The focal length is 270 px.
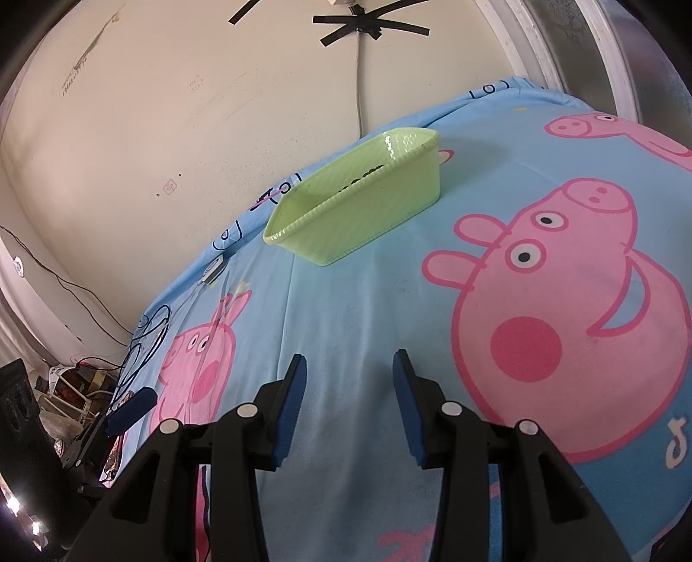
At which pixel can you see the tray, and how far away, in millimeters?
(363, 221), 206 millimeters

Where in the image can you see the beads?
[373, 170]

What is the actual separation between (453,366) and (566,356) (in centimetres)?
5.4

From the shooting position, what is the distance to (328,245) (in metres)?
0.218

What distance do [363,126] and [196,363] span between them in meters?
0.465

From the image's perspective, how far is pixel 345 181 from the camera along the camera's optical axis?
0.326 m

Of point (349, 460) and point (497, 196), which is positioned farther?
point (497, 196)

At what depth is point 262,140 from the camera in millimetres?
418

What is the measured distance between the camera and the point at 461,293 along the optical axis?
5.35 inches

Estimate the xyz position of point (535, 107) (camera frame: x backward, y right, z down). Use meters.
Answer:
(-0.246, 0.280, -0.280)

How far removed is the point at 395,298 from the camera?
0.163 m

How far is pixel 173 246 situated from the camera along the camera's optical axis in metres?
0.529

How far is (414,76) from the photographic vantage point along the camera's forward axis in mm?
353

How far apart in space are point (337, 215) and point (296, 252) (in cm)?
5.2

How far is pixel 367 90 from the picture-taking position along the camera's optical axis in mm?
373

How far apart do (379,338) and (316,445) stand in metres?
0.069

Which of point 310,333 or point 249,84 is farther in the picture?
point 249,84

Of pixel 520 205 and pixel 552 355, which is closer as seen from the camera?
pixel 552 355

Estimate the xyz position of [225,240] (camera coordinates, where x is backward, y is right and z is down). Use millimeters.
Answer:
(-494, -251, -112)
